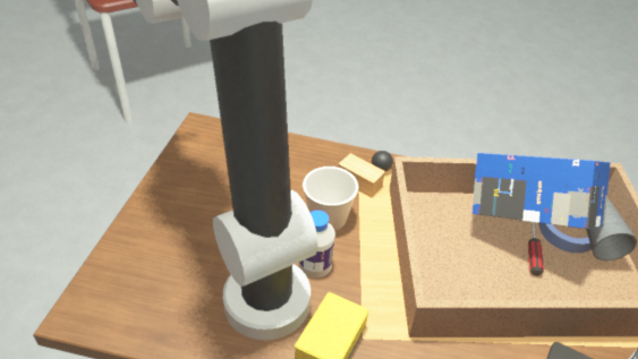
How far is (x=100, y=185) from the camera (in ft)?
6.452

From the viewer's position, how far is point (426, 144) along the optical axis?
2187mm

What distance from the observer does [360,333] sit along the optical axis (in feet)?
2.699

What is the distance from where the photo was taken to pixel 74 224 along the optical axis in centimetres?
184.2

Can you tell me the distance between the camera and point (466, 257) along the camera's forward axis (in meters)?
0.935

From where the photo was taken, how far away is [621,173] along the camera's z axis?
0.988m

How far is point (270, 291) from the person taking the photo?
78.3 centimetres

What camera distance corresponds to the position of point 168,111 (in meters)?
2.257

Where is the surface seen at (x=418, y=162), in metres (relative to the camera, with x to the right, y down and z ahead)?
(0.167, -0.028, 0.989)

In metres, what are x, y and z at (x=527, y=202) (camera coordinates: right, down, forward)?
(0.313, 0.034, 0.875)

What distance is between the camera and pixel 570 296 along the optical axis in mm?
887
